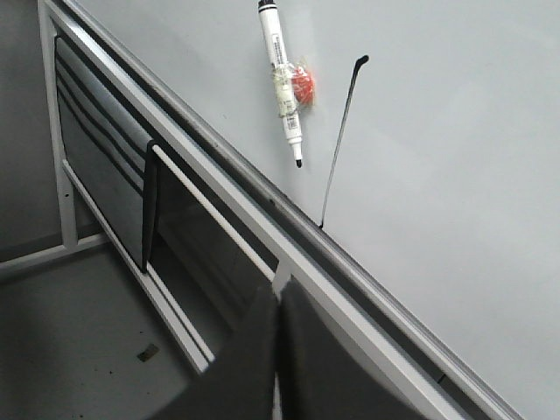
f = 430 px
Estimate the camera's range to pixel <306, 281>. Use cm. about 42.6cm
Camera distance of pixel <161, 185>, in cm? about 68.3cm
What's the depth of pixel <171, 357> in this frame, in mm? about 1151mm
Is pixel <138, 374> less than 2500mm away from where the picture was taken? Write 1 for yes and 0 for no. 1
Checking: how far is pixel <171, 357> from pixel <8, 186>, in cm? about 59.4cm
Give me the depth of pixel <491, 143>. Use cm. about 25.7cm
